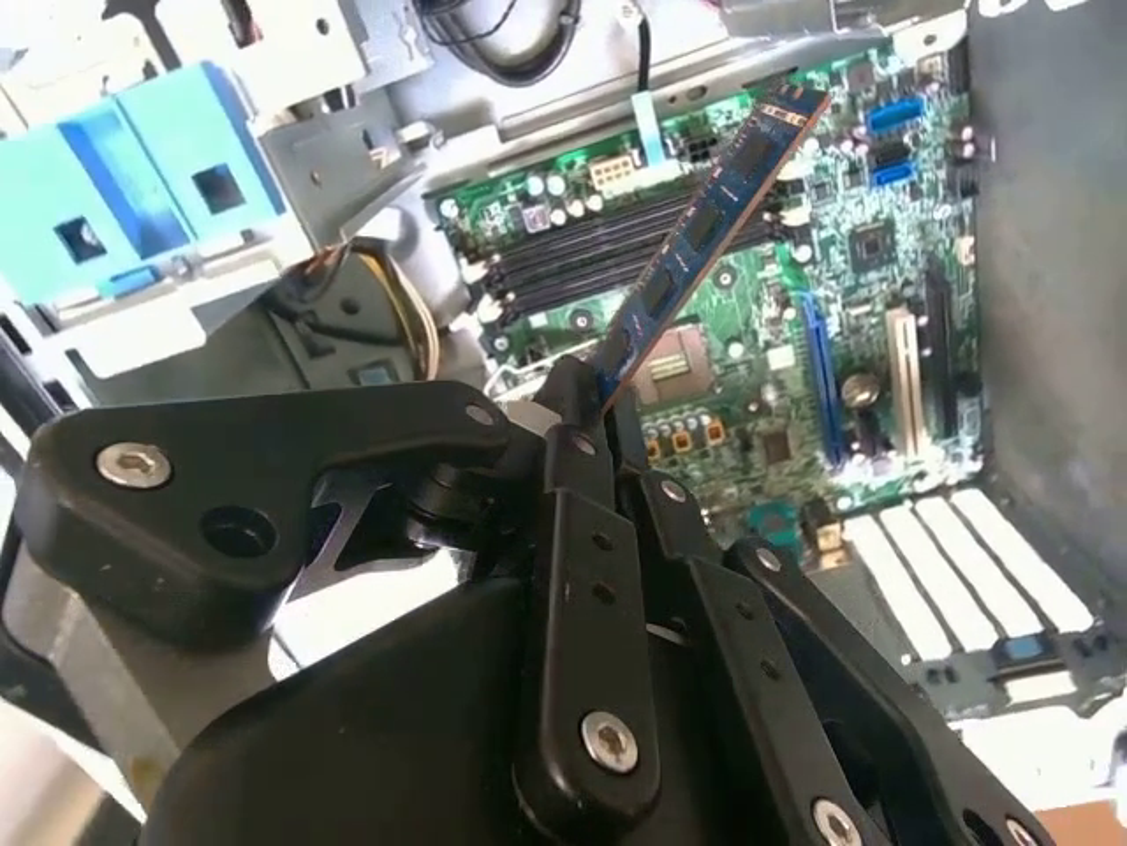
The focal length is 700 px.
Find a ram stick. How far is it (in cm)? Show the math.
Location: (784, 115)
Edges: (597, 382), (804, 86)
Size in pixels = √((804 - 597)² + (382 - 86)²) = 361 px
Physical size ≈ 6.9 cm
Depth = focal length × physical size / size in pixels = 700 × 6.9 / 361 = 13.4 cm
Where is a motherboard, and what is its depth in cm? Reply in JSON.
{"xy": [807, 392], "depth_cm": 37.8}
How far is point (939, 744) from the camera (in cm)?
8.6
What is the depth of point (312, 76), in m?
0.17
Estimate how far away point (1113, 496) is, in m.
0.29
